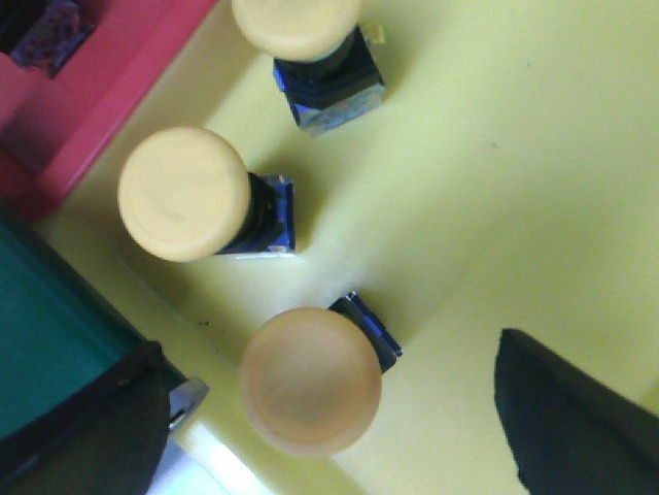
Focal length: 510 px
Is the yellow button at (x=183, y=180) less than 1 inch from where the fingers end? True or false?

False.

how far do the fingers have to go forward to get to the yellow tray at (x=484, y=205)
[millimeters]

The yellow tray at (x=484, y=205): 95 millimeters.

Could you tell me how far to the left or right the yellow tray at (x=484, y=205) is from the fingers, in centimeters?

About 5.9 centimeters right, I think.

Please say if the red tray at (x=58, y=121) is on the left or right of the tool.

Left, no doubt.

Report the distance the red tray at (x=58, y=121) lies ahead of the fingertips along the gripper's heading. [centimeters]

13.9 centimeters more.

